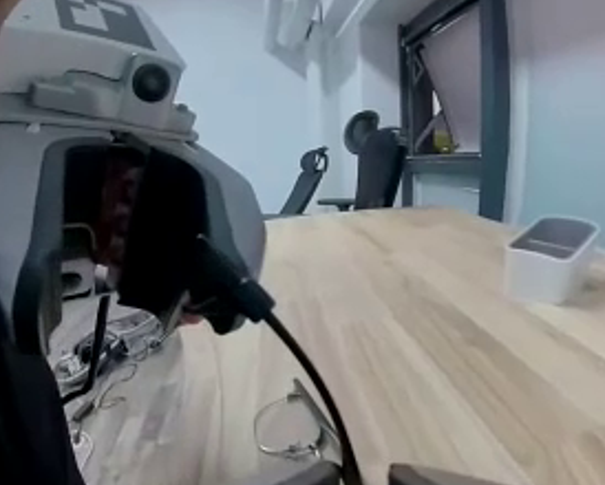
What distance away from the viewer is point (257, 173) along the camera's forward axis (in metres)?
3.038

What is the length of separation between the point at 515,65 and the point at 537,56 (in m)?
0.122

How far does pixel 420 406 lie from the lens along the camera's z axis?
0.217 metres

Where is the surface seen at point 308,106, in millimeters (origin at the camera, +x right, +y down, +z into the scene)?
(28, -1200, 2928)

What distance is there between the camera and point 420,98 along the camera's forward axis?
2.068 metres

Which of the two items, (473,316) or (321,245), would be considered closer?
(473,316)

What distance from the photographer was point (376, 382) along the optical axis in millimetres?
255

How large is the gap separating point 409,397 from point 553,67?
134.4 centimetres

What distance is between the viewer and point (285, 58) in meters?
2.876

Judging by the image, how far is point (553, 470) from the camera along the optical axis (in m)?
0.135

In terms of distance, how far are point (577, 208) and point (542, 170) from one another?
227mm

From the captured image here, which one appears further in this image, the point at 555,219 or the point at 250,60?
the point at 250,60

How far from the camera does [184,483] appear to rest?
176 millimetres

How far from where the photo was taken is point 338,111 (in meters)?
2.679

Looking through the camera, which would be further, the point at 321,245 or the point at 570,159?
the point at 570,159

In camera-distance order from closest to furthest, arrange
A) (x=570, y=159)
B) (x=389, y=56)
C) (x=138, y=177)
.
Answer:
(x=138, y=177) → (x=570, y=159) → (x=389, y=56)

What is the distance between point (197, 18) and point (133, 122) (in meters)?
3.303

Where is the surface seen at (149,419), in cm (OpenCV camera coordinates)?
(-12.9, 13.8, 24.0)

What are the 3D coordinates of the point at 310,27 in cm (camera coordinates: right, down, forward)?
(1.4, -170.2, 249.3)

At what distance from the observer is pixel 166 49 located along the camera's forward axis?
6.74 inches

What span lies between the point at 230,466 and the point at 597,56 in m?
1.359

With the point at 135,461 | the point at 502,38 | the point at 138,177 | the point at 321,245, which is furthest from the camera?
the point at 502,38

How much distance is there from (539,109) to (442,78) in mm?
928
